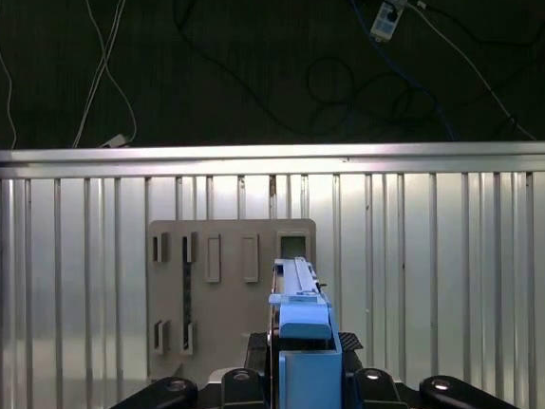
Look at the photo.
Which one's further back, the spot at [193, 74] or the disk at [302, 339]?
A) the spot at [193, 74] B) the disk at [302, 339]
A)
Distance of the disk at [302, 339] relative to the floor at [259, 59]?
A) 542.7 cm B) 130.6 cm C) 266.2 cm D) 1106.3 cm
B)
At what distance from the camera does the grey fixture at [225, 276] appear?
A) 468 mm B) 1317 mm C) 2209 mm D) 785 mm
A)
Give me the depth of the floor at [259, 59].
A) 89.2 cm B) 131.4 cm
B)
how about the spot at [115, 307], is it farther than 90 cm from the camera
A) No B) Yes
A)
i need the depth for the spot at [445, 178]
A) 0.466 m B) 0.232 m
A)
